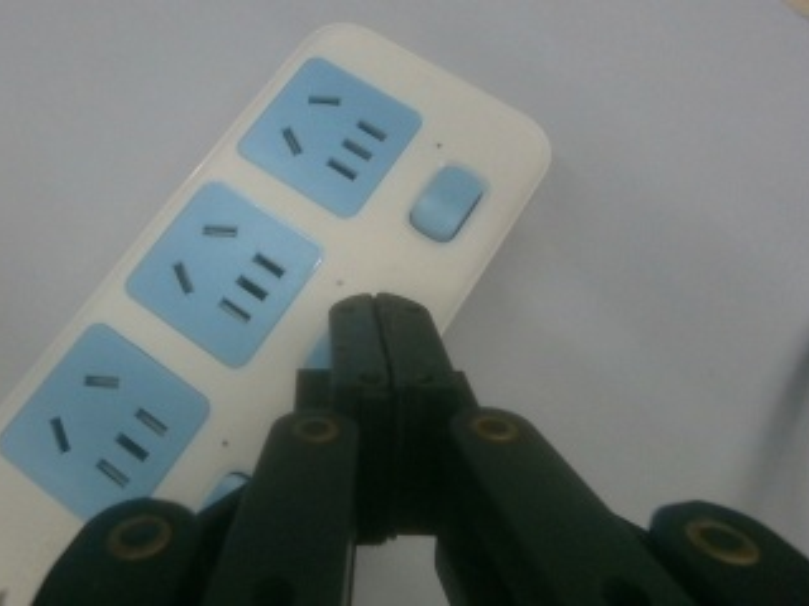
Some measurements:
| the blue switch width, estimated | 1 cm |
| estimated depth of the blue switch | 12 cm |
